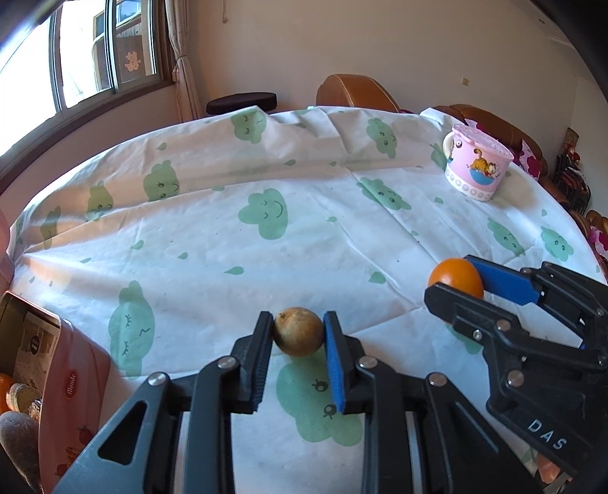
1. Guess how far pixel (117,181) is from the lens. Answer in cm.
19.9 centimeters
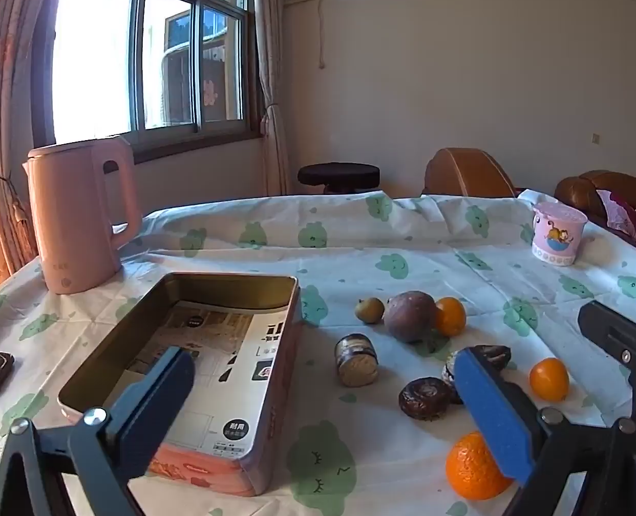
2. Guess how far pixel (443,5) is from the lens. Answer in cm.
176.2 centimeters
